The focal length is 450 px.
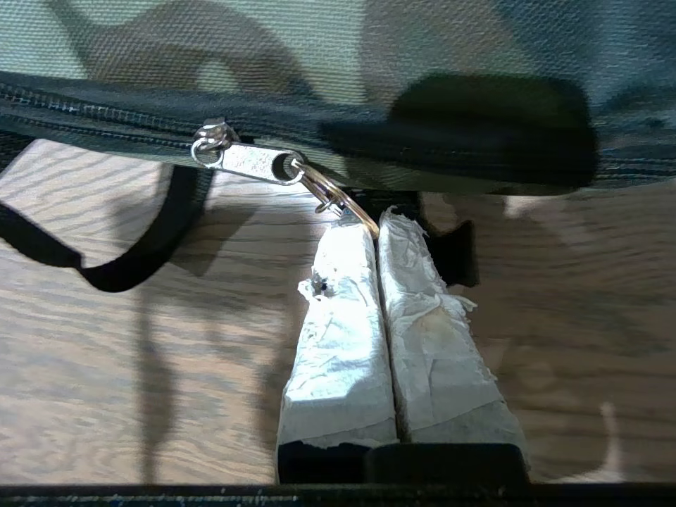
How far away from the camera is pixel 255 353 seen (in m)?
0.307

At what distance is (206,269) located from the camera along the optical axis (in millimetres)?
295

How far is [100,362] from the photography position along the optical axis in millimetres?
319

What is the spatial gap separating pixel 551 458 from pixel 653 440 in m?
0.066

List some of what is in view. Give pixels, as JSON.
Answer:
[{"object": "metal ring", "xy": [333, 197]}]

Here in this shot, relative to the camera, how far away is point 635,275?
272 mm

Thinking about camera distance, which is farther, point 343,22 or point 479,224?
point 479,224

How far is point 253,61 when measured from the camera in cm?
10.6

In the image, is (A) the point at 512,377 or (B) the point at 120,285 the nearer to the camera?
(B) the point at 120,285

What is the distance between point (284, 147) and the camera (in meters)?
0.113

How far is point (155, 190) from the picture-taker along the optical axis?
0.935ft

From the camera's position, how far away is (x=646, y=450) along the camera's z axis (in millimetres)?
299

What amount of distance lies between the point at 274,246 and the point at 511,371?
173 mm

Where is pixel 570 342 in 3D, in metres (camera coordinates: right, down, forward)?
(0.146, 0.056, 0.286)

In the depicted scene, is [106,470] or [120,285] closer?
[120,285]

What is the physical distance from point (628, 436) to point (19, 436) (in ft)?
1.441

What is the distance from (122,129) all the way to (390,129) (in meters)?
0.070

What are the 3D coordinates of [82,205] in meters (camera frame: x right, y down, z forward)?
(-0.166, -0.031, 0.292)
